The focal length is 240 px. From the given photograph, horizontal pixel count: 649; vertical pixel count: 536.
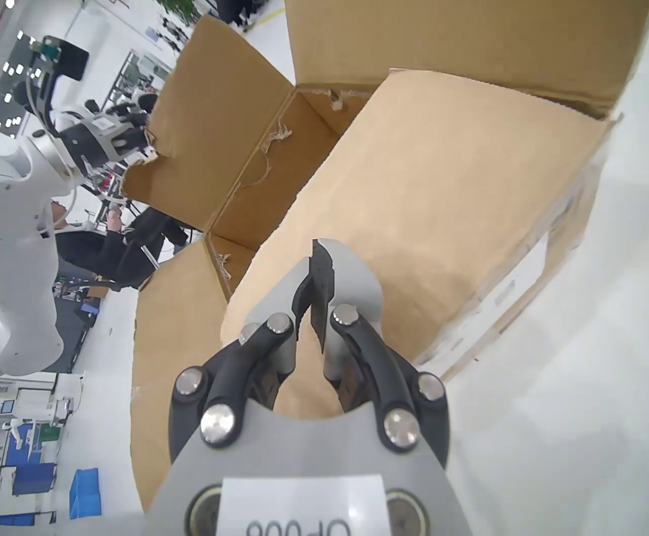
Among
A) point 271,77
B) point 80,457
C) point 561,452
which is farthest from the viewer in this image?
point 80,457

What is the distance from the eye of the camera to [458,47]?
0.412 feet

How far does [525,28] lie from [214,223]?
348mm

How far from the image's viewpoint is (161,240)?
71.62 inches

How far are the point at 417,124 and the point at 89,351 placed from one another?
5.851 meters

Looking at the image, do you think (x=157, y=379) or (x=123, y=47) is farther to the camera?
(x=123, y=47)

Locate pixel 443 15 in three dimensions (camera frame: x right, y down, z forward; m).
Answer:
(0.072, -0.134, 0.123)

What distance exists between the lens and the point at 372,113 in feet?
0.547

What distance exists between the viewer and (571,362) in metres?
0.175

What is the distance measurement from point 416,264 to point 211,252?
0.264 meters

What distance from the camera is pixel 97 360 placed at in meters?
3.592

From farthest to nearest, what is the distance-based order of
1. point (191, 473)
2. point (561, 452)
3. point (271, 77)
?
point (271, 77)
point (561, 452)
point (191, 473)

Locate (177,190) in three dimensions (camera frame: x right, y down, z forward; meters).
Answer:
(-0.178, -0.085, 0.308)

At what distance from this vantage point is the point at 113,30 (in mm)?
4560

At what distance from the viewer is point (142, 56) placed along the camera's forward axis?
4.911 metres

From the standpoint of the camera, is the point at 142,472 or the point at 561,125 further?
the point at 142,472

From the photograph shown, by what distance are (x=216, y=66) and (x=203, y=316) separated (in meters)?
0.278

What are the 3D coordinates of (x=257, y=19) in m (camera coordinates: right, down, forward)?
(-0.979, -3.989, 3.856)

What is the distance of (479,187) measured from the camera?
0.354 feet

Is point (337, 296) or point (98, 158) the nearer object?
point (337, 296)

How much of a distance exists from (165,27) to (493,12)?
7.349 m

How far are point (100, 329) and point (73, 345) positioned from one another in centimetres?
69.4

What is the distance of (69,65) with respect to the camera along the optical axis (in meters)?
0.241
